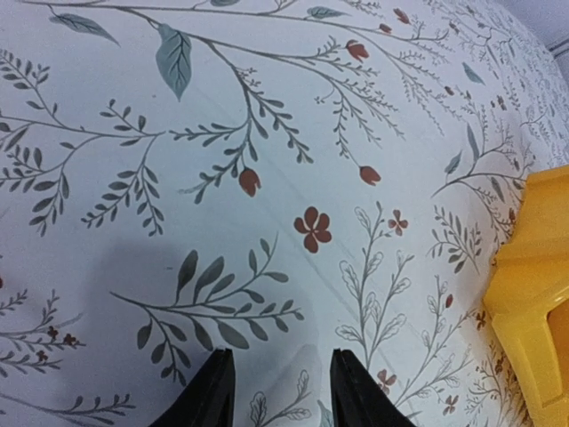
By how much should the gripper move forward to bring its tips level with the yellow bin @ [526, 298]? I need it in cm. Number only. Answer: 2.2
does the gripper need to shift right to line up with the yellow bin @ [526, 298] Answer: yes
